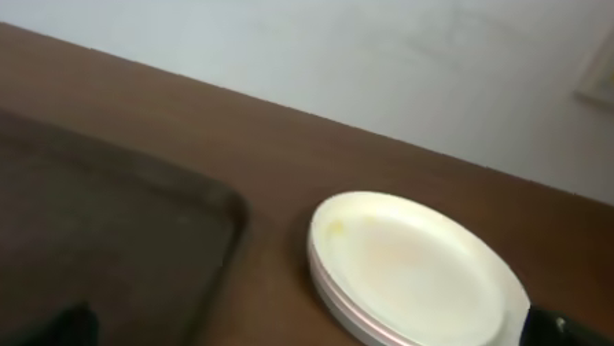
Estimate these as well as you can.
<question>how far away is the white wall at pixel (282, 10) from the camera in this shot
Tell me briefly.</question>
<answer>56.2 centimeters from the camera.</answer>
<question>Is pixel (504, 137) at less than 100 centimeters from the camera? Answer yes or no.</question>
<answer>Yes</answer>
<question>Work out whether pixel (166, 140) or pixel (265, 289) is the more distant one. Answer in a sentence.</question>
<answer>Pixel (166, 140) is the farther one.</answer>
